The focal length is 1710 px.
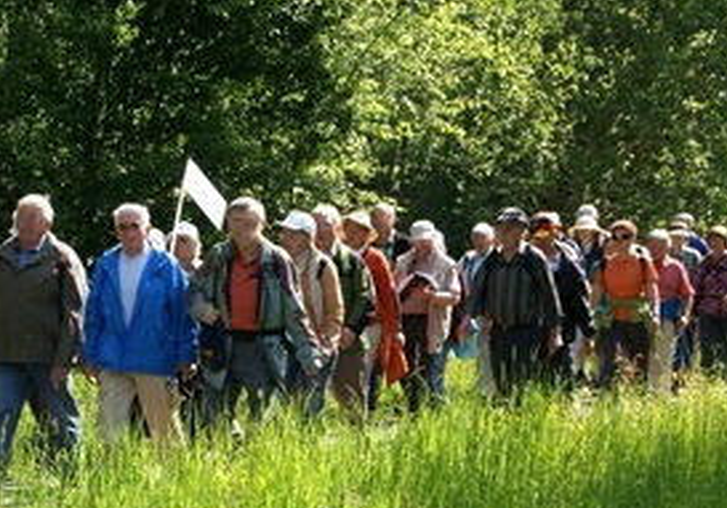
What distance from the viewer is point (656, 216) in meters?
31.1

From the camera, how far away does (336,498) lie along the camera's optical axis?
8313 millimetres

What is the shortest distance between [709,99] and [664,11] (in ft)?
5.88

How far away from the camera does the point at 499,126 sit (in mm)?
29647

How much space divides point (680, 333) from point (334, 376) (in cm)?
517

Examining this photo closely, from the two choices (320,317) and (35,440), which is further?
(320,317)

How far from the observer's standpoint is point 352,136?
66.8ft

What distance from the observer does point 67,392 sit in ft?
35.1

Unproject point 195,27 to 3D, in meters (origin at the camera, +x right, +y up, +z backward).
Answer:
(-1.86, 2.50, -19.14)

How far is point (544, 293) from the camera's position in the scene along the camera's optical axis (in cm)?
1331

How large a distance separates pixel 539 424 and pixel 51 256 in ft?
10.6

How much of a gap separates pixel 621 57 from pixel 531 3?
1928mm

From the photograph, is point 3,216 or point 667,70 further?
point 667,70

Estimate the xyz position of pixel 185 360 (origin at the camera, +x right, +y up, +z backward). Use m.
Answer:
(-1.14, -0.68, -10.87)

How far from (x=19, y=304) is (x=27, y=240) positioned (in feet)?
1.36

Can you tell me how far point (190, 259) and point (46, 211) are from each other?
2.62m

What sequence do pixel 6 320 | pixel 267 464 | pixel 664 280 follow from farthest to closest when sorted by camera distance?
pixel 664 280 > pixel 6 320 > pixel 267 464

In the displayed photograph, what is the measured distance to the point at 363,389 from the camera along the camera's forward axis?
13.7 metres

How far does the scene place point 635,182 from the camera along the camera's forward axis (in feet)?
103

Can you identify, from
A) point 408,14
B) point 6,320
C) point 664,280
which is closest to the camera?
point 6,320

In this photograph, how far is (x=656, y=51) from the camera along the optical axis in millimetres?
30907

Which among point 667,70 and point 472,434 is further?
point 667,70

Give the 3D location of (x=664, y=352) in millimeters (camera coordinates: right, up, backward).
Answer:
(3010, -985, -17019)
